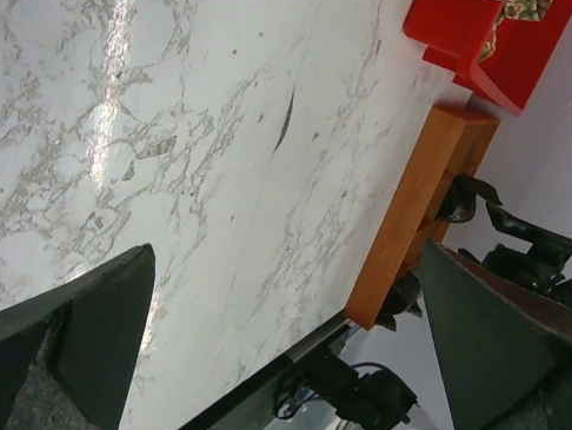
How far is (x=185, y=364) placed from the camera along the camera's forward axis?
40.0 centimetres

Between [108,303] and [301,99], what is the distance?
0.260m

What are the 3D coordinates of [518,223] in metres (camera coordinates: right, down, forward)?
(0.306, 0.011, 0.602)

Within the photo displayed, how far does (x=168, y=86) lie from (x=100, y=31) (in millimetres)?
49

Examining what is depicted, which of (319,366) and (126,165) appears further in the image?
(319,366)

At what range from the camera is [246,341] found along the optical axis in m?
0.484

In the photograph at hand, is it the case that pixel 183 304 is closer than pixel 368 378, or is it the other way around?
pixel 183 304

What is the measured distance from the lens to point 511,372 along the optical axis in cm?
8.8

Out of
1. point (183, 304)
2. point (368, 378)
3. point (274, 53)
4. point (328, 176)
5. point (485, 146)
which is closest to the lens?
point (274, 53)

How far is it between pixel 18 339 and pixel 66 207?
0.162 m

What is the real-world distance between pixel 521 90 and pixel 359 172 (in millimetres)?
399

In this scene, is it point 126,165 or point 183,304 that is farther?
point 183,304

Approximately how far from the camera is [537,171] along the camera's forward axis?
2.531 ft

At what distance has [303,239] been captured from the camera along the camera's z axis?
473mm

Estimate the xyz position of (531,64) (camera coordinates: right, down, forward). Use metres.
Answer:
(0.389, -0.239, 0.711)

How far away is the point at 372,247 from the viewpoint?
2.240 feet

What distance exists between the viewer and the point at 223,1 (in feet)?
0.778

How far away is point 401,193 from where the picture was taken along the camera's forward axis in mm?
643

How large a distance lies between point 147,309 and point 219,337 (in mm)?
295

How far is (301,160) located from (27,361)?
1.065 ft

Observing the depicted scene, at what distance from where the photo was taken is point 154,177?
0.856ft

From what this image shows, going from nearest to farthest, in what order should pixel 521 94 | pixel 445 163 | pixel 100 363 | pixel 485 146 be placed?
1. pixel 100 363
2. pixel 445 163
3. pixel 521 94
4. pixel 485 146

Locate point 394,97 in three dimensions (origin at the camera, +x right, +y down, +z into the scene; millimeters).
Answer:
(116, -126, 485)
